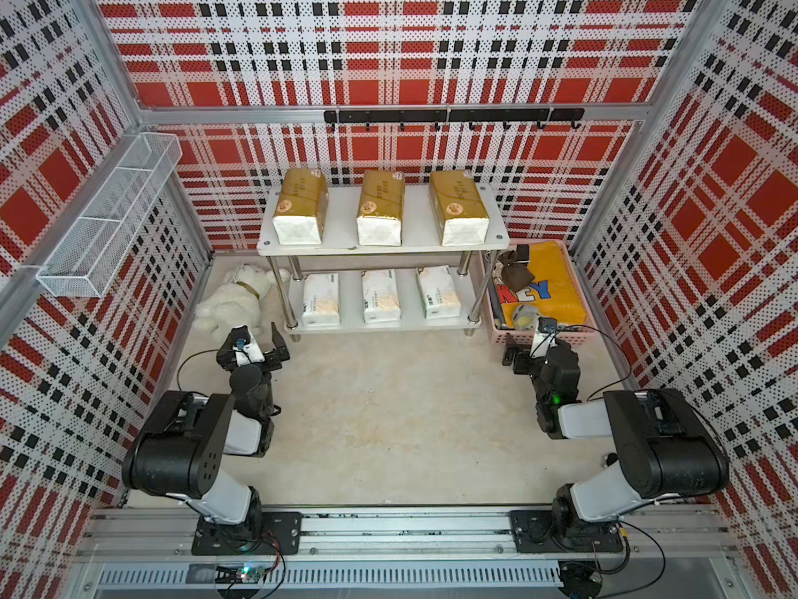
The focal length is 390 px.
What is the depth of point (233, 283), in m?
1.040
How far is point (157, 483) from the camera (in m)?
0.448
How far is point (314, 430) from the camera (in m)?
0.885
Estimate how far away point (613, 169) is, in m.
1.046
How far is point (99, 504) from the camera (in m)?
0.795
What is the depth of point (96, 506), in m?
0.783
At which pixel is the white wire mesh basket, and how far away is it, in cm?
(105, 228), 75.7 cm
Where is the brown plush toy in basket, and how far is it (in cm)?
(516, 276), 104.4 cm
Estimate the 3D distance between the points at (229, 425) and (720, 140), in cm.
101.7
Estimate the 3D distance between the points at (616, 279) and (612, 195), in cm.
23.3
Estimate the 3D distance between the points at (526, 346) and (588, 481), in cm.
29.8
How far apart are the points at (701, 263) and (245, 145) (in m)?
1.069
